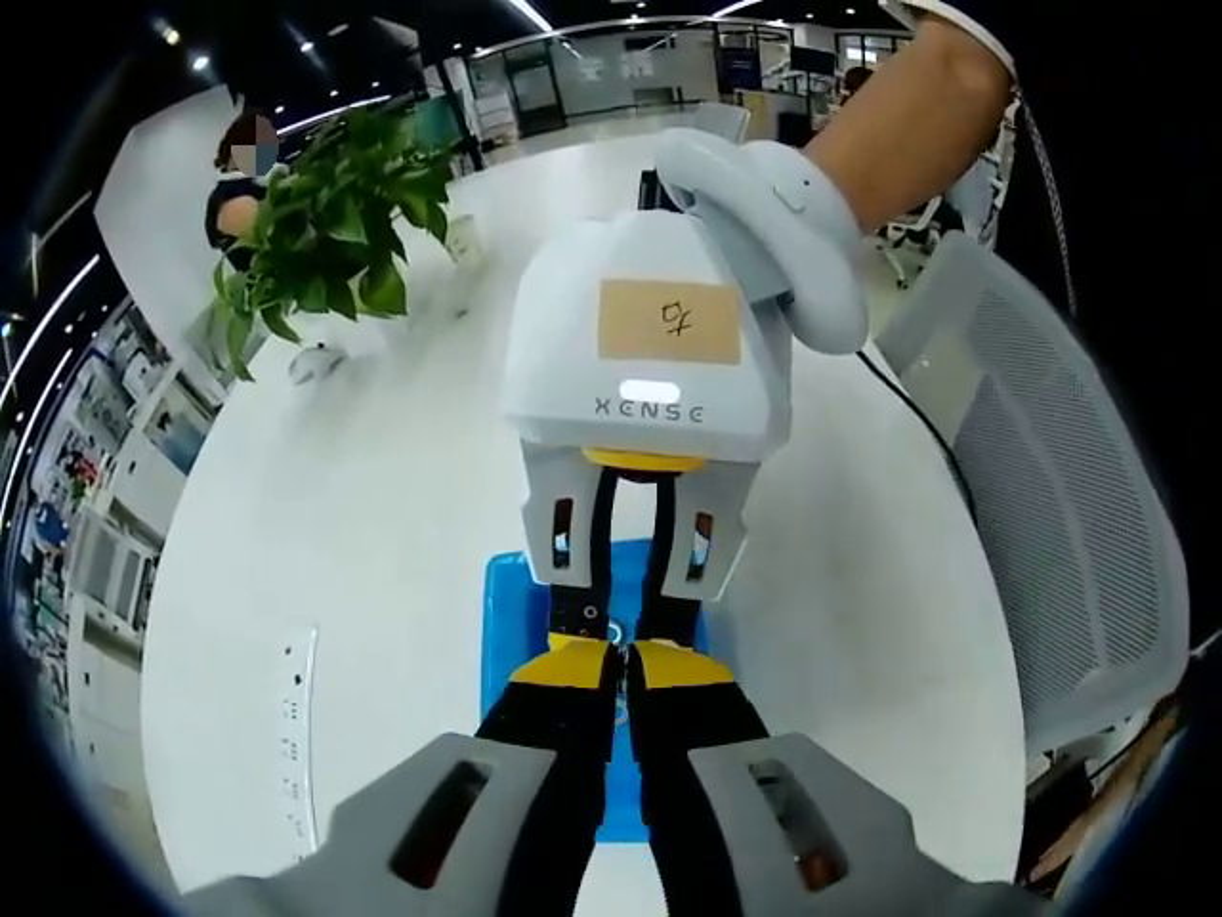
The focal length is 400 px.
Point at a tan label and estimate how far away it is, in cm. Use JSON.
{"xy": [652, 319], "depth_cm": 7.0}
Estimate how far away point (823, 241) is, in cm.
6.6
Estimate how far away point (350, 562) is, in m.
0.30
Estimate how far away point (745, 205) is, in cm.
6.8
